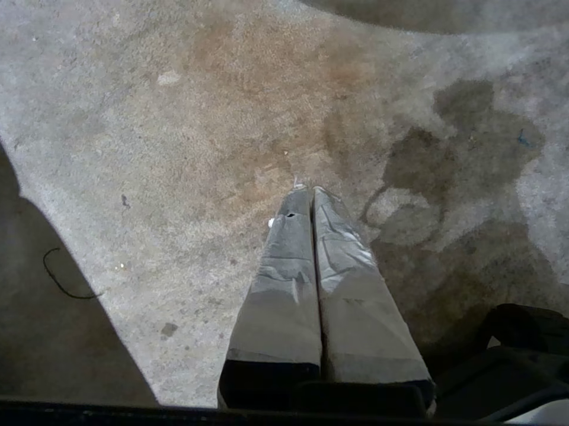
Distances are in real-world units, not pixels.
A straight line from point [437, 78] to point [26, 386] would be 71.1 cm long.
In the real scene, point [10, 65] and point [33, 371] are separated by 42.3 cm, point to point.
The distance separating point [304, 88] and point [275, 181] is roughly 12.3 cm.
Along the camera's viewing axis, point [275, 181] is 50.4 cm out.
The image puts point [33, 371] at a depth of 53.9 cm.
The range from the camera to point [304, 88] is 48.6 cm.
